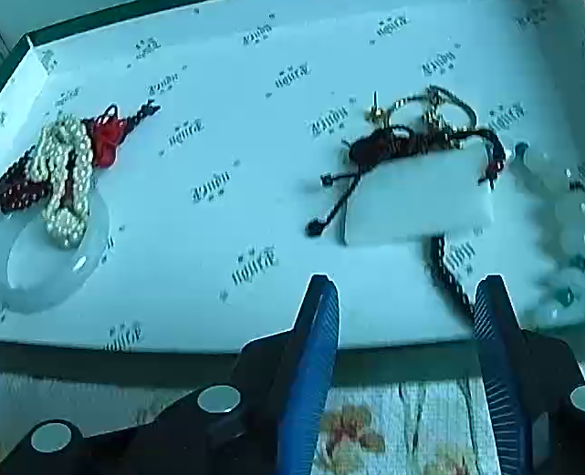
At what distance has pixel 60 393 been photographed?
0.678ft

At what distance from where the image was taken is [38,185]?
24.6cm

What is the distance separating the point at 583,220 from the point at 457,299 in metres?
0.051

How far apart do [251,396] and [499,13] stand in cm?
24.9

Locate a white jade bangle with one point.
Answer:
(43, 278)

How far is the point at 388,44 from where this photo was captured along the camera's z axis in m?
0.268

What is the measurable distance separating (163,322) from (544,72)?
0.643 ft

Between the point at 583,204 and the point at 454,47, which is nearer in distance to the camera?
the point at 583,204

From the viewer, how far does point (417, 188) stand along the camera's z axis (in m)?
0.200

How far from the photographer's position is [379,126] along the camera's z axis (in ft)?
0.777

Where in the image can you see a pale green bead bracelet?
(563, 232)

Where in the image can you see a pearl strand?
(67, 169)

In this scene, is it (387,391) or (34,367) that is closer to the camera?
(387,391)

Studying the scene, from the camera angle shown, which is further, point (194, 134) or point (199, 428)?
point (194, 134)

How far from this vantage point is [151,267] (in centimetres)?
22.8

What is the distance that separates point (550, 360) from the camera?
0.285 feet

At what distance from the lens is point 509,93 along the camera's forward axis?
227mm

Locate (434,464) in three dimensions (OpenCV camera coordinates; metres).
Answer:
(0.039, 0.069, 0.155)

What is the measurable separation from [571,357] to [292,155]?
0.172m

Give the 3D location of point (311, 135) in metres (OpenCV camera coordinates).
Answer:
(0.008, -0.045, 0.246)
